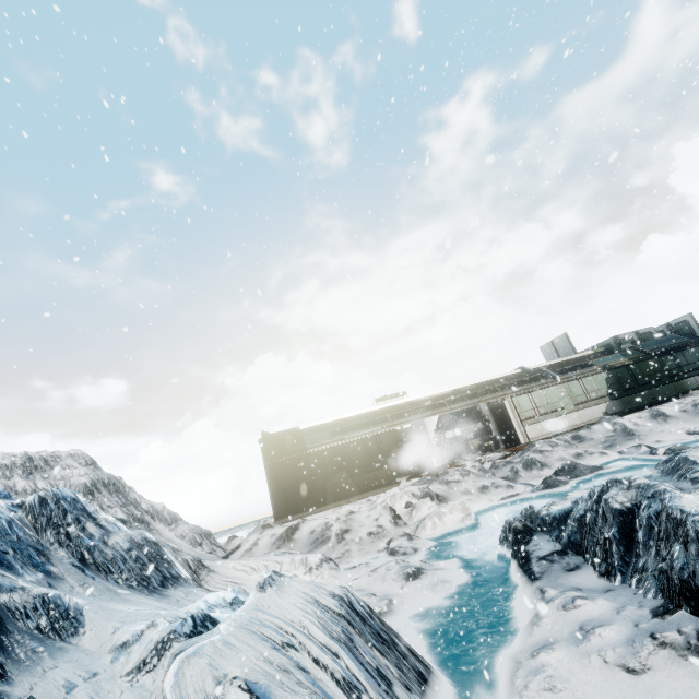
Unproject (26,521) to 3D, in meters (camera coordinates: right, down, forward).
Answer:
(-6.80, 3.62, 7.36)

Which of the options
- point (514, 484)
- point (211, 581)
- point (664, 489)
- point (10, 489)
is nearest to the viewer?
point (664, 489)

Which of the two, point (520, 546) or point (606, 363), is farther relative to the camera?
point (606, 363)

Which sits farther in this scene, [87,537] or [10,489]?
[10,489]

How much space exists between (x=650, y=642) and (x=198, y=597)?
6708 millimetres

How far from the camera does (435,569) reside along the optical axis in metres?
7.46

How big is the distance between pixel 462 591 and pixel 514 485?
811 cm

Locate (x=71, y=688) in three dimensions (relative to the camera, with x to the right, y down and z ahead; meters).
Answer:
(-3.25, 3.96, 4.08)

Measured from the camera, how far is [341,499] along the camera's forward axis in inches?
690

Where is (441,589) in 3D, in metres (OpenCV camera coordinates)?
(1.73, 4.49, 6.55)

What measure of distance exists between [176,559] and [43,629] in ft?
9.38

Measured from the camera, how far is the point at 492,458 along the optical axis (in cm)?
1755

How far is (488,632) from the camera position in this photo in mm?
5266

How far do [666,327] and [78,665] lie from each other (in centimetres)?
3528

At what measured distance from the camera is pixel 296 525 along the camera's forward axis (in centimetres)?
1305

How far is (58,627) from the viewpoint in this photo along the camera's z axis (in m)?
4.91

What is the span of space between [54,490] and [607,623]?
33.8 ft

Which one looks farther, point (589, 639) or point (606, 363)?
point (606, 363)

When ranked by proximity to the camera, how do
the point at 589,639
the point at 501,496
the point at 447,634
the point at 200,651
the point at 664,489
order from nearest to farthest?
1. the point at 200,651
2. the point at 589,639
3. the point at 664,489
4. the point at 447,634
5. the point at 501,496

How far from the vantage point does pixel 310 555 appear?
31.6 feet

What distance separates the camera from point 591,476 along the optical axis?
40.4 feet

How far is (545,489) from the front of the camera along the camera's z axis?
12.0m

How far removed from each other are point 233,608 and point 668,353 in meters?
28.8
